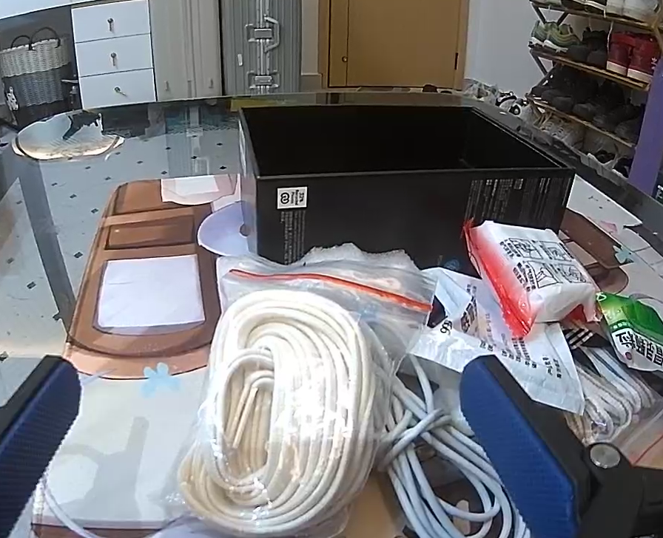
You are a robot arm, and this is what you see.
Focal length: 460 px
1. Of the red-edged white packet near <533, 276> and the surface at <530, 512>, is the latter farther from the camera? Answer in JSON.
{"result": false}
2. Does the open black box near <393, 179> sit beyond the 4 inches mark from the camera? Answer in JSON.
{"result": true}
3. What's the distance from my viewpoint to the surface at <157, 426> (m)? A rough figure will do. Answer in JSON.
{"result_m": 0.16}
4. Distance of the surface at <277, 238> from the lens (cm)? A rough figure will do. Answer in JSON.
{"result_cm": 20}
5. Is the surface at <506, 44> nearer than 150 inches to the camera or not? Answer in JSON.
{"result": true}
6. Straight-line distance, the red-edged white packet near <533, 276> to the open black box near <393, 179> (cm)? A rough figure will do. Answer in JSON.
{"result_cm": 8}
